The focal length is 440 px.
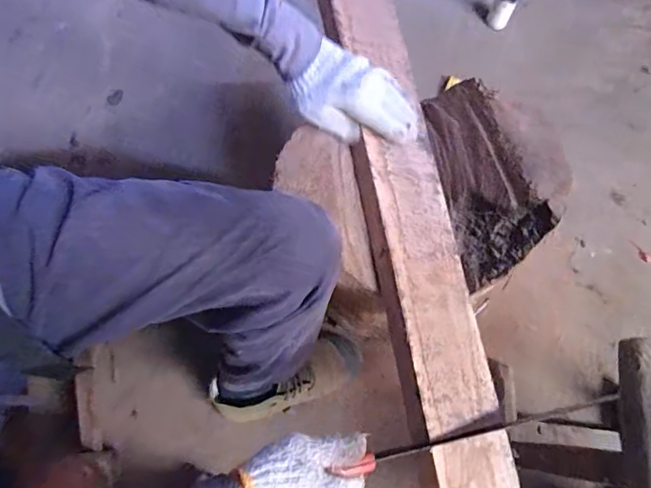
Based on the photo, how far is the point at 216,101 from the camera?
1.086 meters

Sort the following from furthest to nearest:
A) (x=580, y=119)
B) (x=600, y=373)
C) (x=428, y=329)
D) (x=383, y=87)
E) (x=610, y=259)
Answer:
(x=580, y=119), (x=610, y=259), (x=600, y=373), (x=383, y=87), (x=428, y=329)

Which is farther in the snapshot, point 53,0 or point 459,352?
point 53,0

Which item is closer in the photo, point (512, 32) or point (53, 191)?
point (53, 191)

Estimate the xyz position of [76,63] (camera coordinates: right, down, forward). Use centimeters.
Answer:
(-55.9, -41.2, 102.8)

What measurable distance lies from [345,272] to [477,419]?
0.720 feet

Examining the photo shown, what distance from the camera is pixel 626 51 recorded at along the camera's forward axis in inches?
43.02

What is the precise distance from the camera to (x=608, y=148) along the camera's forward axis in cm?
98.1

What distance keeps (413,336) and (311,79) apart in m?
0.322

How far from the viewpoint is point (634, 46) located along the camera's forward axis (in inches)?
42.96

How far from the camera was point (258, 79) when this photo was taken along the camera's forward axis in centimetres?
104.9

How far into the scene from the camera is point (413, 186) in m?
0.569

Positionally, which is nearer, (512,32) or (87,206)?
(87,206)

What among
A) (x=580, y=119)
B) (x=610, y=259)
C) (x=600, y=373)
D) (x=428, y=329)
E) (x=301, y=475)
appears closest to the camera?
(x=301, y=475)

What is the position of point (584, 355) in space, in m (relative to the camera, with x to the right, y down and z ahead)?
(0.492, 0.210, 0.814)

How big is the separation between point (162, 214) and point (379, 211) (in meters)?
0.250

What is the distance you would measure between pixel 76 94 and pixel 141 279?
2.765 ft

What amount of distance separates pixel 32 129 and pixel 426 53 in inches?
39.63

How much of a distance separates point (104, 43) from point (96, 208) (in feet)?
2.614

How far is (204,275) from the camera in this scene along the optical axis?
0.402m

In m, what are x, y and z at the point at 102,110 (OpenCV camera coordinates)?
(-0.521, -0.317, 1.068)

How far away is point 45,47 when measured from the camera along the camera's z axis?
1004 millimetres

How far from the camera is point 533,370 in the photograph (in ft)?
2.638
